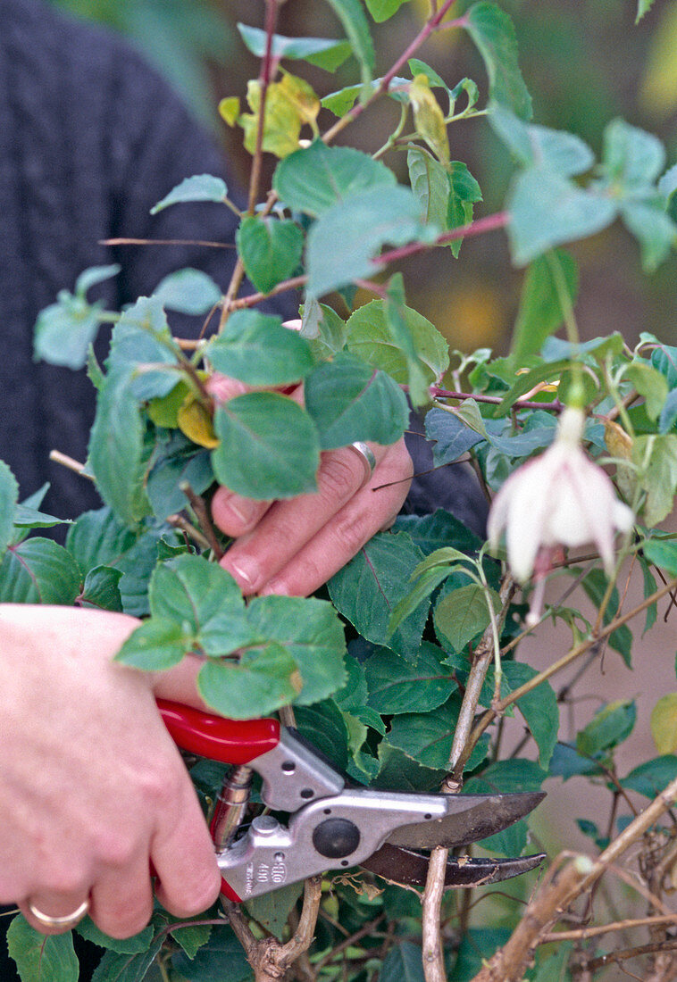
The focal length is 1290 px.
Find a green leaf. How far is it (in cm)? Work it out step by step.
Pixel: (119, 449)
Edges: (113, 372), (125, 521)
Apparent size = sqrt((125 - 113)**2 + (521 - 372)**2) = 149 px
True size ~ 4.8 cm
Depth = focal length * true size / apparent size = 1290 * 4.8 / 149 = 41.6 cm
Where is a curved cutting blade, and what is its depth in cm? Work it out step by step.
Pixel: (454, 874)
Edges: (360, 864), (535, 868)
Apparent size = sqrt((535 - 360)**2 + (868 - 864)**2) = 175 px
True size ~ 7.4 cm
Depth = focal length * true size / apparent size = 1290 * 7.4 / 175 = 54.5 cm
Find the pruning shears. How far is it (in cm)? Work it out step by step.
Pixel: (332, 815)
Edges: (173, 738), (539, 862)
Apparent size = sqrt((539 - 173)**2 + (862 - 738)**2) = 386 px
True size ~ 15.8 cm
Depth = focal length * true size / apparent size = 1290 * 15.8 / 386 = 52.8 cm
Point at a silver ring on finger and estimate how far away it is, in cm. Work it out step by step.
Pixel: (60, 919)
Edges: (35, 917), (84, 916)
Apparent size = sqrt((84 - 35)**2 + (917 - 916)**2) = 49 px
True size ~ 1.9 cm
Depth = focal length * true size / apparent size = 1290 * 1.9 / 49 = 50.0 cm
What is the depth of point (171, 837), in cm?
48.3
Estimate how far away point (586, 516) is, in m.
0.380
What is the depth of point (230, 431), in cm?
43.0
